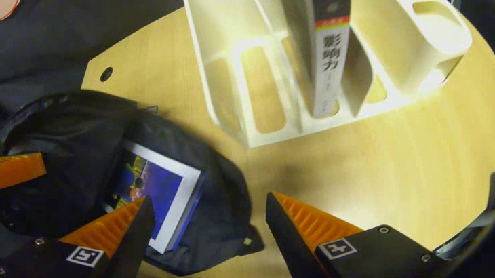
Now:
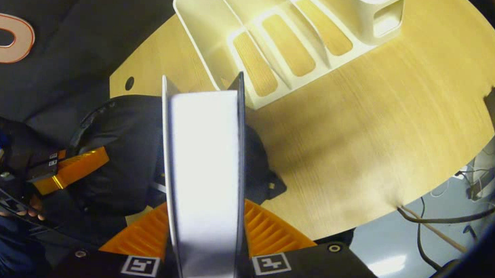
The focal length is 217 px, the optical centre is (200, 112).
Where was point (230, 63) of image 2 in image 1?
[231, 80]
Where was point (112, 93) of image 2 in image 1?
[85, 82]
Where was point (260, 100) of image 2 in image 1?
[259, 137]
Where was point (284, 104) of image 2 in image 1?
[287, 147]
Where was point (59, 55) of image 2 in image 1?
[40, 25]
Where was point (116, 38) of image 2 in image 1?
[106, 21]
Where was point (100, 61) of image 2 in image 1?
[82, 42]
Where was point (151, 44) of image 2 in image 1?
[143, 36]
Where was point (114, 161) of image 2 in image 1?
[50, 180]
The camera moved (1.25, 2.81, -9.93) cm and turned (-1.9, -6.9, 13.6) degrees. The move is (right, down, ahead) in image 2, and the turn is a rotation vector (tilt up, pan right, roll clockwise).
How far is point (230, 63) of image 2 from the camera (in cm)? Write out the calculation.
Same point in image 1: (231, 80)
Lens distortion: too large to triangulate
Estimated depth ≈ 42.8 cm
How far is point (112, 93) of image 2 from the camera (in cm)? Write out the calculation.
Same point in image 1: (85, 82)
Lens distortion: too large to triangulate
Estimated depth ≈ 84.2 cm
